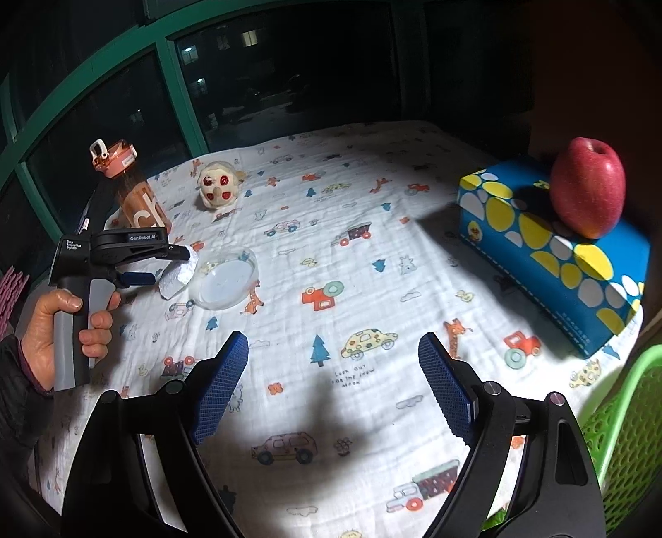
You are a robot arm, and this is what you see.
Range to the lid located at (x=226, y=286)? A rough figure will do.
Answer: 0.30 metres
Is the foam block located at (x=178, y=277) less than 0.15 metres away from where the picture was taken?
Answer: nope
